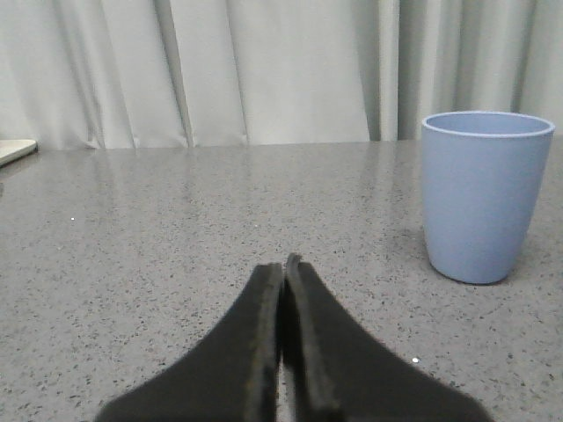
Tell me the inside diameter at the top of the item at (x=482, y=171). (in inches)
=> 3 inches
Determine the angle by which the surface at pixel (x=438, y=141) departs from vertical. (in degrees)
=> 7 deg
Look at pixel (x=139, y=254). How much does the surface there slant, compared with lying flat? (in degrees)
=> 0 deg
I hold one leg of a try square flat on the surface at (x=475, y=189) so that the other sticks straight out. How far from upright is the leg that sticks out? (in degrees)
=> 80 deg
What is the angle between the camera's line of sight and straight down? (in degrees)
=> 68 deg
